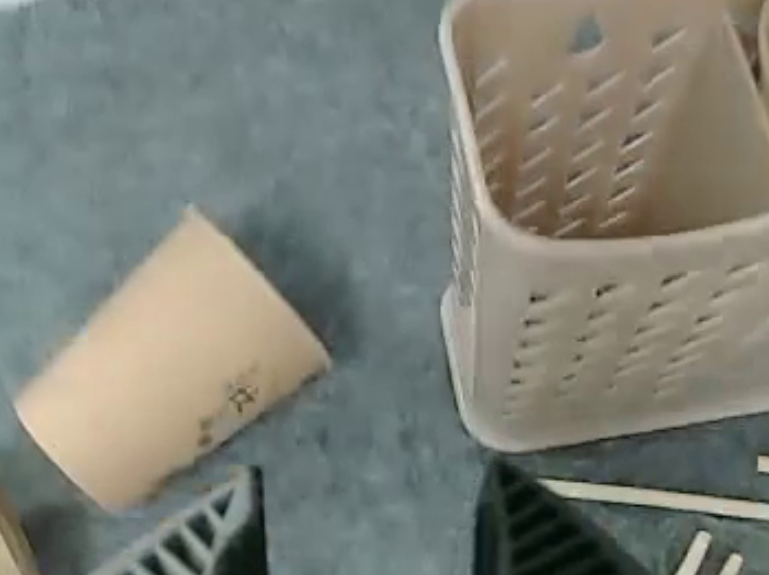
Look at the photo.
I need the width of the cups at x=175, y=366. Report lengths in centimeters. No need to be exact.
6 centimeters wide.
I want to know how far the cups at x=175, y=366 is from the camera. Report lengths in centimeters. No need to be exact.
The cups at x=175, y=366 sits about 32 centimeters away.
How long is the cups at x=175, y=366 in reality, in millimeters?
About 90 millimeters, I think.
